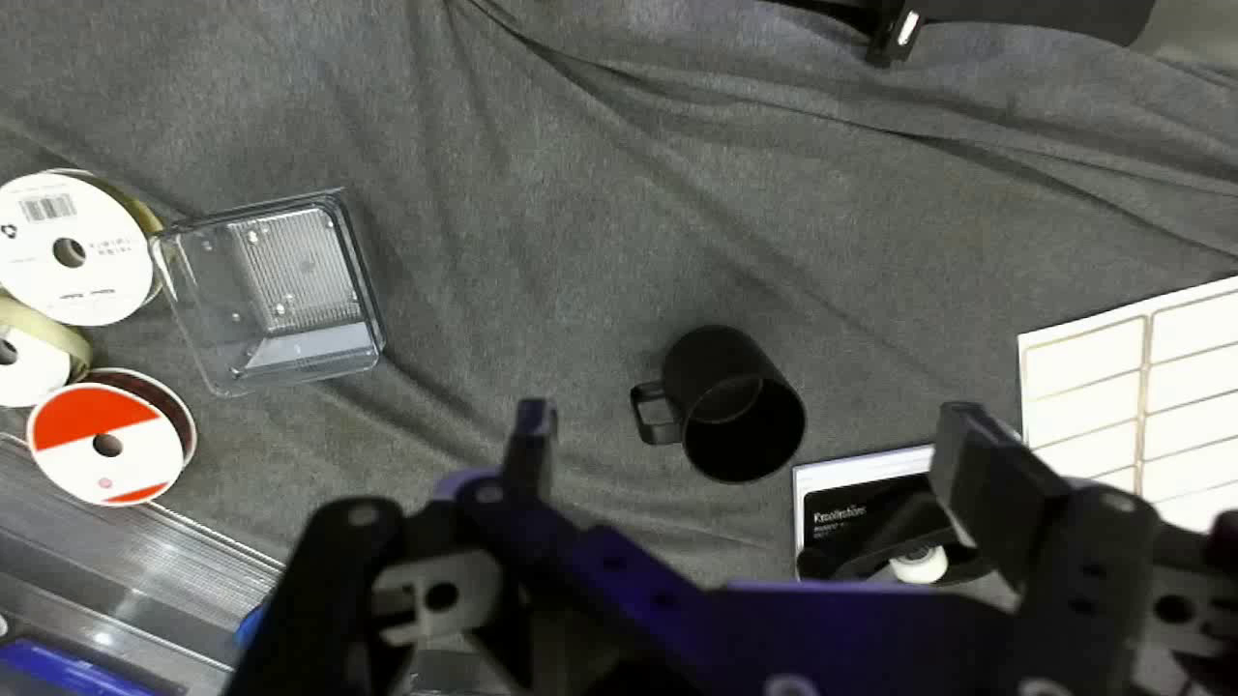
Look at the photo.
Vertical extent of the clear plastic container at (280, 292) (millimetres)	76
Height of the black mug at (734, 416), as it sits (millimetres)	92
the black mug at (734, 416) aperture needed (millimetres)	114
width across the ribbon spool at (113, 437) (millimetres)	103
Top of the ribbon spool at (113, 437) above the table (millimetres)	29
